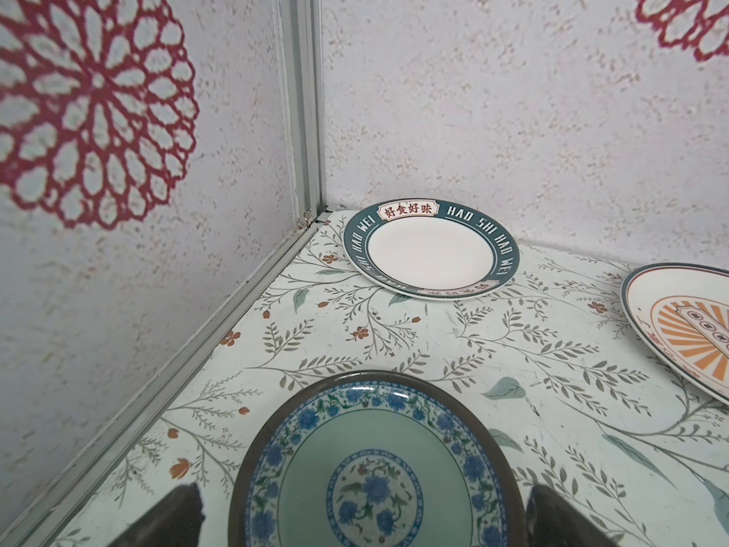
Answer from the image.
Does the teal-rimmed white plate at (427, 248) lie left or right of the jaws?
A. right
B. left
A
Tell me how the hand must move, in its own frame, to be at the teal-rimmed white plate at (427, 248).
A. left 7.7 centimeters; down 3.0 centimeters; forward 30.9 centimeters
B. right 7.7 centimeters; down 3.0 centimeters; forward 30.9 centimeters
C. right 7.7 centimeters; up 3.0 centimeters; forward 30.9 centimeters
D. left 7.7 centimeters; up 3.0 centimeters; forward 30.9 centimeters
B
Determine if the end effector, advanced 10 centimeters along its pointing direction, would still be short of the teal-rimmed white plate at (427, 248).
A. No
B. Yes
B
